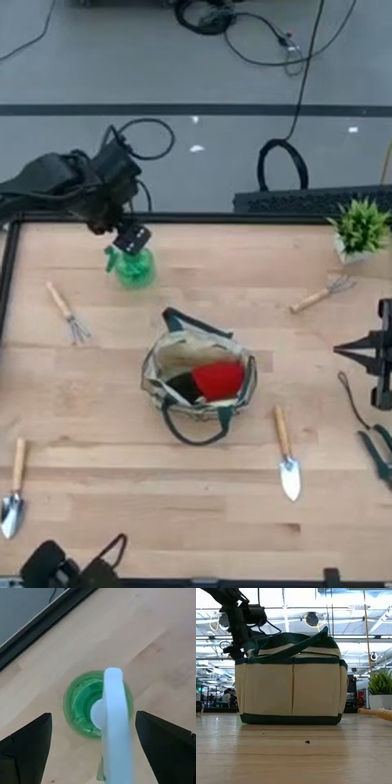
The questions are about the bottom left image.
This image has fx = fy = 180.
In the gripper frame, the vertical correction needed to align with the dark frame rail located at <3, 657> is 0.8cm up.
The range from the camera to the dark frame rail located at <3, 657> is 25.1cm.
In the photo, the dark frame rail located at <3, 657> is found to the left of the gripper.
